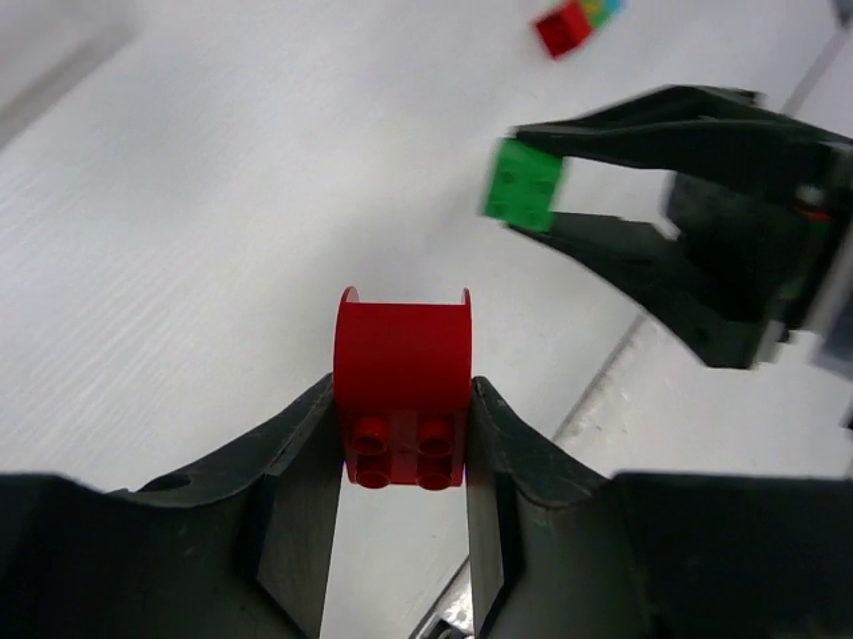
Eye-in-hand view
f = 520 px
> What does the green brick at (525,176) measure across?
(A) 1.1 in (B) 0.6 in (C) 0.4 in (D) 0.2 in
(A)
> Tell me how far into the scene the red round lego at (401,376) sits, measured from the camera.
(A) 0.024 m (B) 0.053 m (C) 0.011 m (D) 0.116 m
(D)
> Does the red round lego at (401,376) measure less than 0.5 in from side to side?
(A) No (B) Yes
(A)
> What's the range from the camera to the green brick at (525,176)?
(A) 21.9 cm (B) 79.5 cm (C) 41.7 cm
(A)
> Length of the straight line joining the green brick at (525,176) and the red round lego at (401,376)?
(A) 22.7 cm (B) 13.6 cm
(B)
